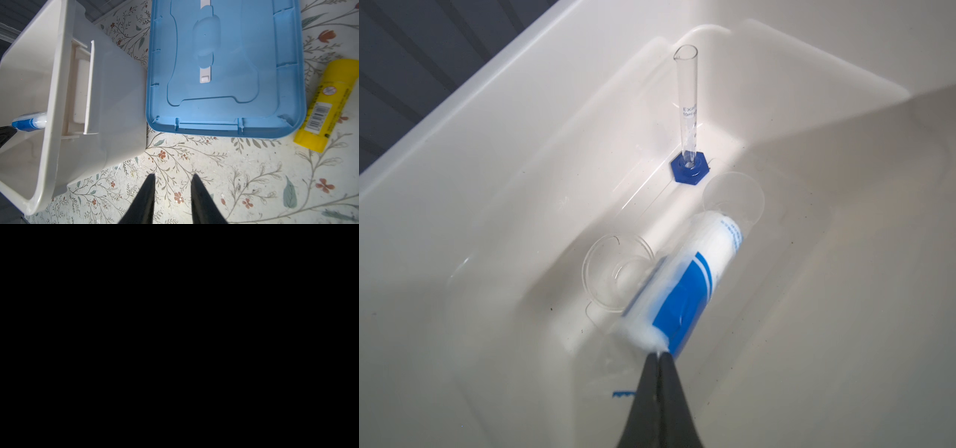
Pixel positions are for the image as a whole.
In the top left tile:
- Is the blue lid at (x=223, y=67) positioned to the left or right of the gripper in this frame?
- right
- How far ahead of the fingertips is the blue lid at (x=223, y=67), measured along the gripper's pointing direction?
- 15.5 cm
